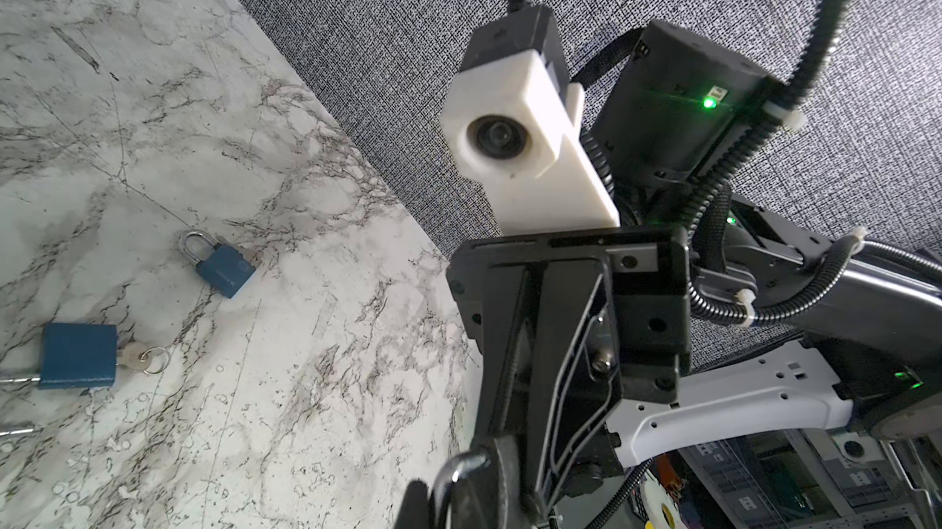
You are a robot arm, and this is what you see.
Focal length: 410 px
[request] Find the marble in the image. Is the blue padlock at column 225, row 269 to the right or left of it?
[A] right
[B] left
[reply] [A] right
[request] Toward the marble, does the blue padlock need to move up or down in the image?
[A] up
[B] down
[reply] [A] up
